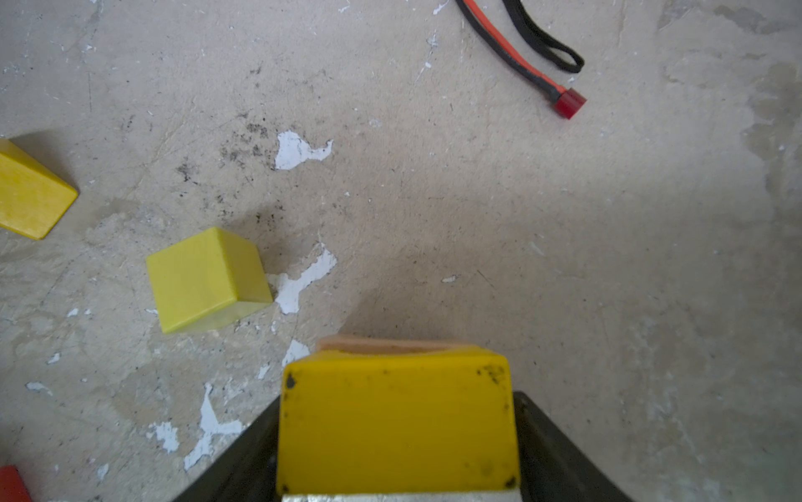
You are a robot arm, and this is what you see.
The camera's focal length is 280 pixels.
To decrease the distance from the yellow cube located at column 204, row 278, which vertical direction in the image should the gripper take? Up.
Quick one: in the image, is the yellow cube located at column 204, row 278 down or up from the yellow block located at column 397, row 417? Up.
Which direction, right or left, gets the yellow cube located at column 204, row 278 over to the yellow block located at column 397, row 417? Right.
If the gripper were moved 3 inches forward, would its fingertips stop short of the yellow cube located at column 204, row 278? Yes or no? No.
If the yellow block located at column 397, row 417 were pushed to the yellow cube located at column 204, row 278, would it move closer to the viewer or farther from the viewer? Farther.
